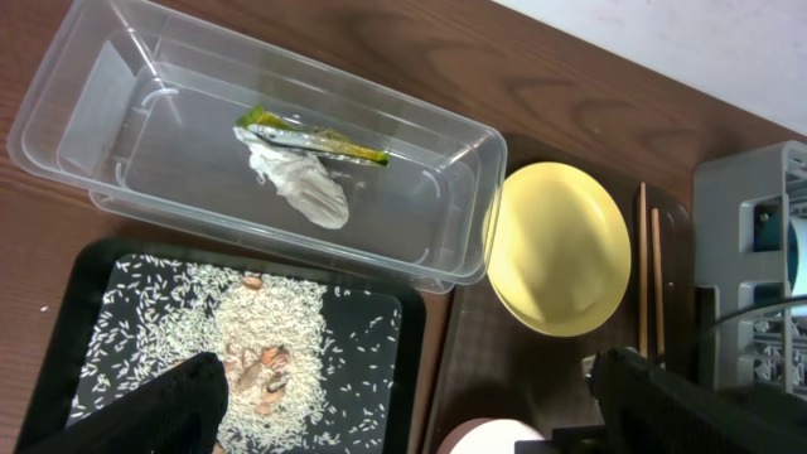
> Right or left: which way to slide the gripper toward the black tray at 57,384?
left
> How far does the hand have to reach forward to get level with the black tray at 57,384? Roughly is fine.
about 15 centimeters
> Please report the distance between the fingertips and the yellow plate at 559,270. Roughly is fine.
about 39 centimeters
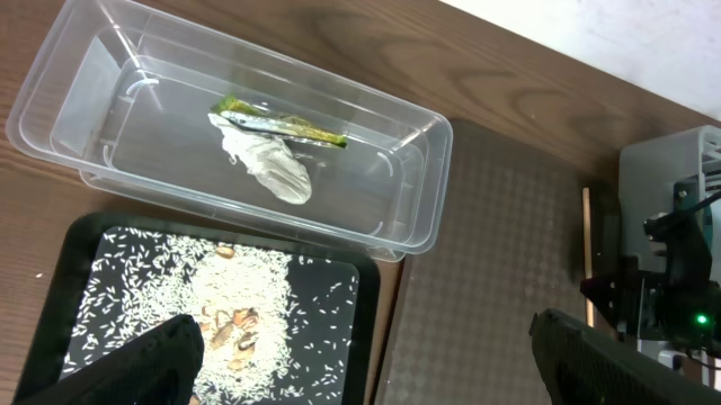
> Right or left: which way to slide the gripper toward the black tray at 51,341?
left
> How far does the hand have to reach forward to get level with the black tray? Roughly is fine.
about 15 centimeters
